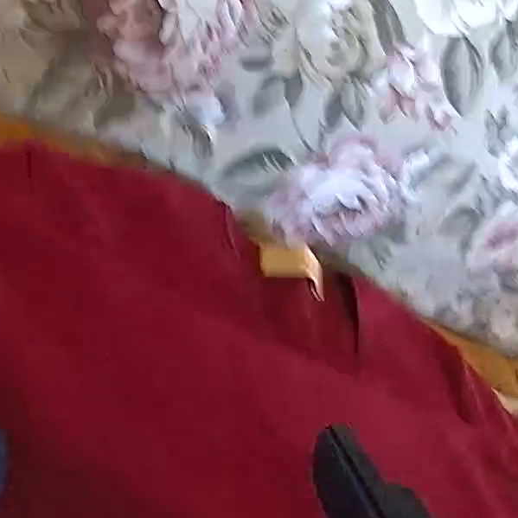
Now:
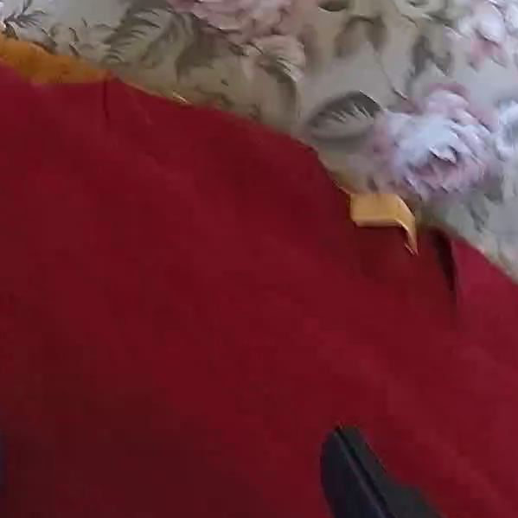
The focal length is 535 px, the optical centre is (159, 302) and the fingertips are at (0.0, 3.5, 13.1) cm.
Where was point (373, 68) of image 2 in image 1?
[286, 123]
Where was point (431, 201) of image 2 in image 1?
[335, 245]
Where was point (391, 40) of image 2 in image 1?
[306, 96]
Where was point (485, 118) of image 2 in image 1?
[393, 168]
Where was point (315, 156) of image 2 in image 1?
[227, 210]
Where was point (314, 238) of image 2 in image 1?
[226, 290]
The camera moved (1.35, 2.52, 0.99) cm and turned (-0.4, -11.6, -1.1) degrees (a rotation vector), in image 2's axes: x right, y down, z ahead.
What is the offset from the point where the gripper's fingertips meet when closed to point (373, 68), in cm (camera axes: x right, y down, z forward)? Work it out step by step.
Same point in image 1: (286, 123)
Lens distortion: too large to triangulate
Depth by eye ≈ 24.4 cm
Right of the camera ≈ 11.2 cm
Down from the camera ≈ -12.2 cm
From the fingertips = (right, down, depth) − fingertips = (11.2, -12.2, 24.4) − (0.0, 3.5, 13.1) = (11.2, -15.7, 11.3) cm
Would the fingertips close on that exact spot? no
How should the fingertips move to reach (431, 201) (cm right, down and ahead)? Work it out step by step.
Same point in image 1: (335, 245)
Lens distortion: too large to triangulate
Depth by eye ≈ 28.9 cm
Right of the camera ≈ 16.4 cm
Down from the camera ≈ -6.1 cm
From the fingertips = (right, down, depth) − fingertips = (16.4, -6.1, 28.9) − (0.0, 3.5, 13.1) = (16.4, -9.6, 15.8) cm
Would the fingertips close on that exact spot? no
